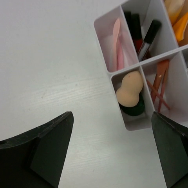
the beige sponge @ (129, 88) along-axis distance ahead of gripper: 74 millimeters
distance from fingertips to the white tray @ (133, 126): 120 millimeters
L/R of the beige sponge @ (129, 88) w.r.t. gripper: Right
